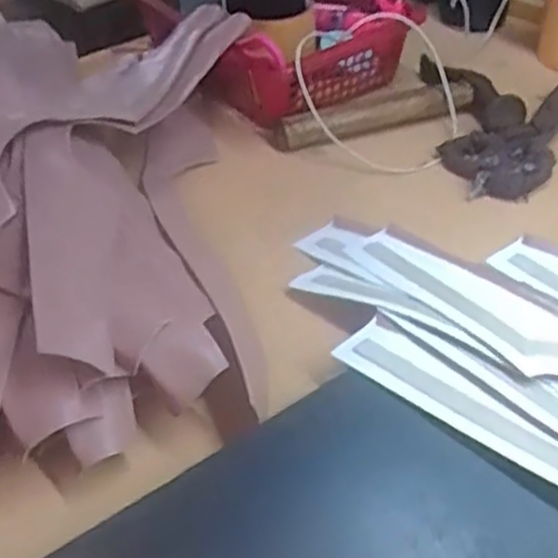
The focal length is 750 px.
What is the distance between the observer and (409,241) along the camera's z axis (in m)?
0.526

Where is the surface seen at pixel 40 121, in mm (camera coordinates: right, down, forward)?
(-164, -108, 518)

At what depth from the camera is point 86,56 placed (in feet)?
2.393

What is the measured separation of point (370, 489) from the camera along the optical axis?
0.366m

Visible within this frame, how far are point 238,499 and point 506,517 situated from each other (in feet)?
0.419

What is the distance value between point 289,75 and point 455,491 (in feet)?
1.172

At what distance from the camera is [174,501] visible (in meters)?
0.370

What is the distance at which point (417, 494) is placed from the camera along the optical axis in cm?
36.3

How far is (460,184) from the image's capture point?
0.583 meters

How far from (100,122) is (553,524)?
0.400 m

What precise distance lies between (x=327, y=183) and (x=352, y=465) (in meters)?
0.271

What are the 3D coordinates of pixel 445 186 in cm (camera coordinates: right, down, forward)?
(12.9, -7.1, 58.0)

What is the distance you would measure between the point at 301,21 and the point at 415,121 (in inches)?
5.03

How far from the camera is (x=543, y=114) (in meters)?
0.628

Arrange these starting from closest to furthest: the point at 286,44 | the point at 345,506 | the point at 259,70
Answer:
the point at 345,506
the point at 259,70
the point at 286,44

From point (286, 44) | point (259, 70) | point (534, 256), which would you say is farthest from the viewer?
point (286, 44)

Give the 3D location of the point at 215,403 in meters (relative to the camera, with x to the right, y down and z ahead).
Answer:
(-0.035, 0.068, 0.409)

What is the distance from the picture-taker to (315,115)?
600 millimetres

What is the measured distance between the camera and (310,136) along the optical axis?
615 mm

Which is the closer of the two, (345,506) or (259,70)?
(345,506)

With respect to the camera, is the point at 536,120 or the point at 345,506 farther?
the point at 536,120

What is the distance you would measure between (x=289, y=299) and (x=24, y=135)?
8.24 inches

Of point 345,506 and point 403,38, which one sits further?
point 403,38
